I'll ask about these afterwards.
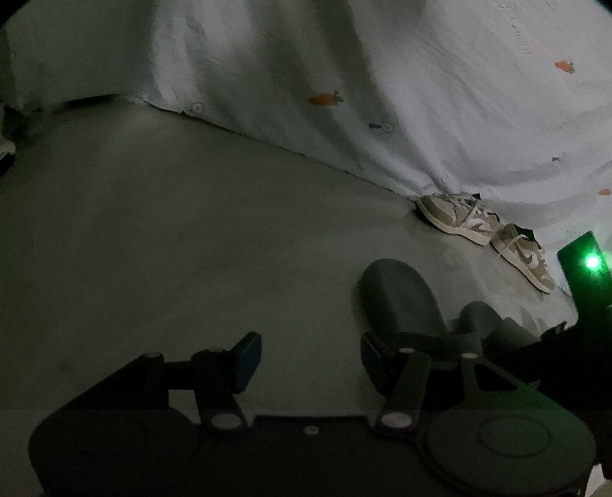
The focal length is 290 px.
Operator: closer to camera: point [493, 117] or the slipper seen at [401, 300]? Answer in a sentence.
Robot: Weighing point [493, 117] against the slipper seen at [401, 300] for camera distance, the nearer is the slipper seen at [401, 300].
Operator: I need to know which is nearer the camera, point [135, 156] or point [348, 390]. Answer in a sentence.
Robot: Of point [135, 156] and point [348, 390], the one in front from the camera's view is point [348, 390].
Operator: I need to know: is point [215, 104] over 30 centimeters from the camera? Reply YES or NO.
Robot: YES.
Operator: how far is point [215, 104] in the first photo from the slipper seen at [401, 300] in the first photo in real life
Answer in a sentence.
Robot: distance from the slipper seen at [401, 300] in the first photo to point [215, 104] in the first photo is roughly 50.9 centimeters
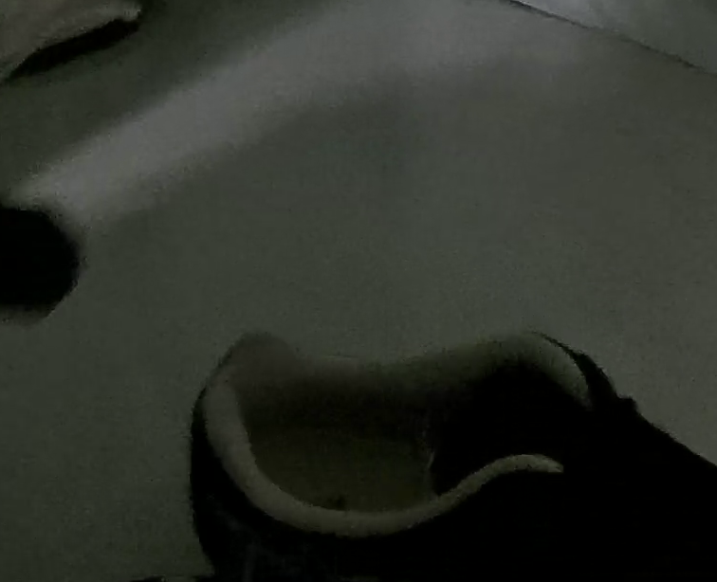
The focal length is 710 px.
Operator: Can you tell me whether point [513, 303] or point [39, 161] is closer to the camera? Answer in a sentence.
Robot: Looking at point [513, 303] and point [39, 161], the camera sits closer to point [513, 303].
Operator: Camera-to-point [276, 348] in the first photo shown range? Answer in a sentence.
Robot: Seen from the camera, point [276, 348] in the first photo shown lies at a depth of 24.2 centimeters.
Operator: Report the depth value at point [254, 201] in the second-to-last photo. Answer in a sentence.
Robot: Point [254, 201] in the second-to-last photo appears at a camera distance of 39.5 centimeters.
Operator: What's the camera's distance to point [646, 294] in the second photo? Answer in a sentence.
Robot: Point [646, 294] in the second photo is at a depth of 33.6 centimeters.
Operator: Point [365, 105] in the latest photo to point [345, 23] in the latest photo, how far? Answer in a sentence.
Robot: The direct distance between point [365, 105] in the latest photo and point [345, 23] in the latest photo works out to 19.1 centimeters.
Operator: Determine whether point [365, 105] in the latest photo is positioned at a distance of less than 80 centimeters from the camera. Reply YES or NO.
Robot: YES.
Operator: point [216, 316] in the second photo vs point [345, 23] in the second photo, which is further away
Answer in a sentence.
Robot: Of point [216, 316] in the second photo and point [345, 23] in the second photo, the one sitting further away is point [345, 23] in the second photo.
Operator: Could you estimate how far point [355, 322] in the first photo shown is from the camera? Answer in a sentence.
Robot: Point [355, 322] in the first photo shown lies at roughly 29.9 centimeters from the camera.
